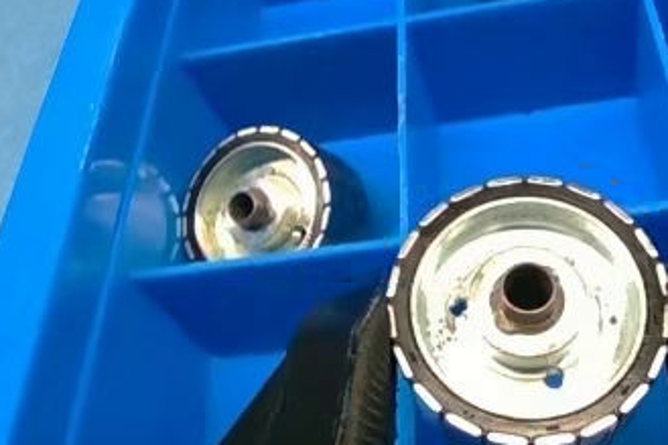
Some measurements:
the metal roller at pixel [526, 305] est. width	1.5 inches
